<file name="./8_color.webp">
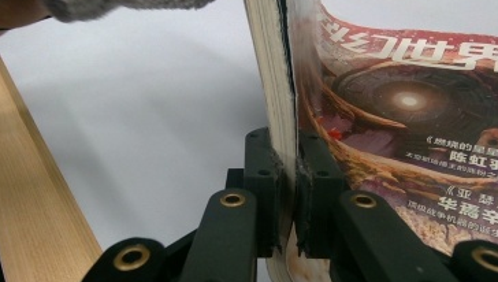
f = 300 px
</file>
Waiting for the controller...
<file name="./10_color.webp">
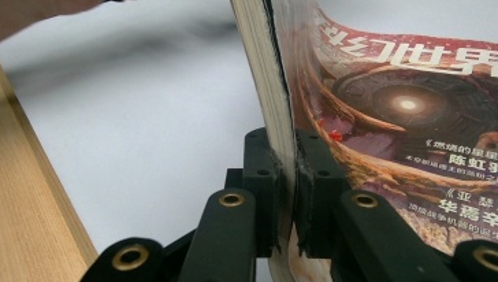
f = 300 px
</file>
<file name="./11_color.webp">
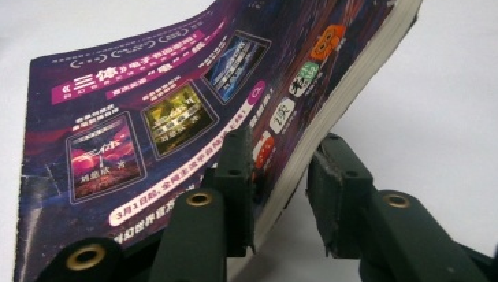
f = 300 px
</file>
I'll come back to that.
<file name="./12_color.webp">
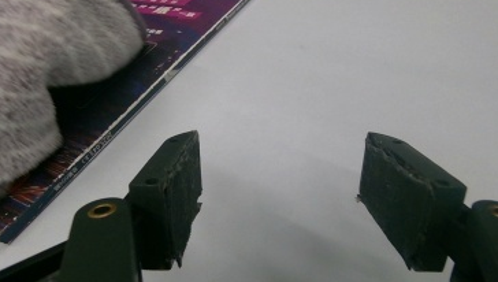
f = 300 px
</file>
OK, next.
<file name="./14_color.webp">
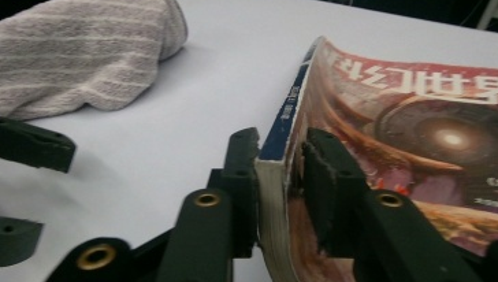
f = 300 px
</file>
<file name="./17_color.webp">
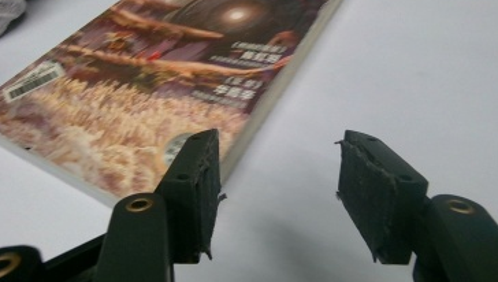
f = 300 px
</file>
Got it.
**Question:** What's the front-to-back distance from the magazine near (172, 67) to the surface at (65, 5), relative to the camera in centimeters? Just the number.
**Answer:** 9.2

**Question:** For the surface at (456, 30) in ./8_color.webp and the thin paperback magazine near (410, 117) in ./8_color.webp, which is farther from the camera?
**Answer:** surface at (456, 30) in ./8_color.webp

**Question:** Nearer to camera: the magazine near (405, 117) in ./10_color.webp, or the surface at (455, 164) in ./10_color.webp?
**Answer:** surface at (455, 164) in ./10_color.webp

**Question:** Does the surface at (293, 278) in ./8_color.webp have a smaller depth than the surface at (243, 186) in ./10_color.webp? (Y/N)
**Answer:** N.

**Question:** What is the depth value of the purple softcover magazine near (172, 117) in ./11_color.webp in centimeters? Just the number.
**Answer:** 19.8

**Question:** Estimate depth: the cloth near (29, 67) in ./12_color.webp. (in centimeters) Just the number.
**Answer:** 13.1

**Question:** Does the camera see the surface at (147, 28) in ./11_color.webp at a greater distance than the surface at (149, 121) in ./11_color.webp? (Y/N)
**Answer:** Y.

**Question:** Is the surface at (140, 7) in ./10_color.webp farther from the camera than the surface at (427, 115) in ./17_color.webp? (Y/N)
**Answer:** Y.

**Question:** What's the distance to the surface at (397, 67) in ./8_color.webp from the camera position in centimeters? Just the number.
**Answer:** 22.6

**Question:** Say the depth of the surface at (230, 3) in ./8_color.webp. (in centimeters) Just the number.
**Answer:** 38.0

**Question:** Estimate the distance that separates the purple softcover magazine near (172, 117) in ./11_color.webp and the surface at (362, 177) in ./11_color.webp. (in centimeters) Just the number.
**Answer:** 15.0

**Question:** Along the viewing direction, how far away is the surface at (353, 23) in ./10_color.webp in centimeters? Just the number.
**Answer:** 31.4

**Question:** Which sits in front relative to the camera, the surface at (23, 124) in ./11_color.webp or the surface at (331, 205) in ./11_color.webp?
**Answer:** surface at (331, 205) in ./11_color.webp

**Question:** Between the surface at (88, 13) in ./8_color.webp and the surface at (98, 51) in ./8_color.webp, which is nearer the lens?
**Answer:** surface at (88, 13) in ./8_color.webp

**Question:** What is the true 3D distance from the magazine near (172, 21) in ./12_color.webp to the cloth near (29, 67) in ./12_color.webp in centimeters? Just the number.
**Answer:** 12.0

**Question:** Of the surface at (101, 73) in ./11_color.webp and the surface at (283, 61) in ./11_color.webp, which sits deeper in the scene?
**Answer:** surface at (101, 73) in ./11_color.webp

